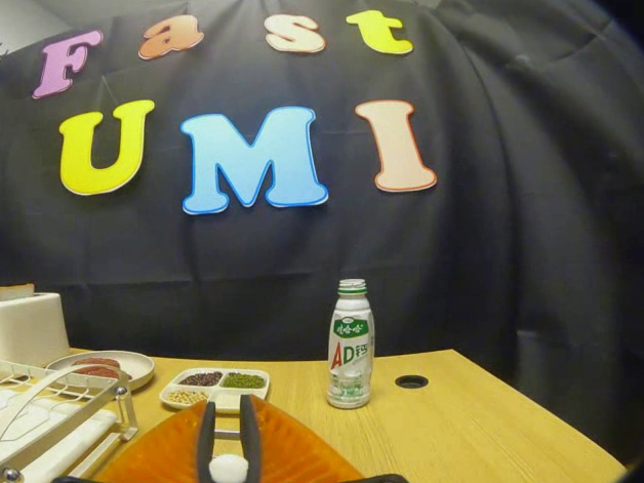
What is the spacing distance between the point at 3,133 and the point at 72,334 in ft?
2.37

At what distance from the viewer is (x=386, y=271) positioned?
0.72 metres

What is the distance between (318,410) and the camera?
37.7cm

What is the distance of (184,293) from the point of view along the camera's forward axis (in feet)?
2.18

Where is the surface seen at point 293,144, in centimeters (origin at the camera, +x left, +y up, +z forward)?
(5.2, 24.6, 71.3)

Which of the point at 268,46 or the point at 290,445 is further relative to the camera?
the point at 268,46

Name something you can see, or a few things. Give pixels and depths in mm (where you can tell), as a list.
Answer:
- drink bottle [351,345]: 386 mm
- wooden table [489,450]
- white toaster [14,325]: 356 mm
- slim spoon [228,471]: 71 mm
- orange ribbed plate [171,463]: 69 mm

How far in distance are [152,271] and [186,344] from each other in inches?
7.93

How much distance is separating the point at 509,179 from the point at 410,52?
0.47 m

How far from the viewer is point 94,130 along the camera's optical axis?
653mm

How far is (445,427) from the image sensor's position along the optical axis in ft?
1.04

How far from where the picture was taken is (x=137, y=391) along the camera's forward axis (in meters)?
0.40

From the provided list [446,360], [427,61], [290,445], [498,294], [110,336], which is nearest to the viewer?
[290,445]

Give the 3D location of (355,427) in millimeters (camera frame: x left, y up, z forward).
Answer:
(-53, -240, 333)

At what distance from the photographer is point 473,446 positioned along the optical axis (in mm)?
265

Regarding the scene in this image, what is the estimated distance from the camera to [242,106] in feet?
2.32

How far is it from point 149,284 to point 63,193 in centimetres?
35.2

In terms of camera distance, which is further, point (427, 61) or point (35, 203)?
point (427, 61)
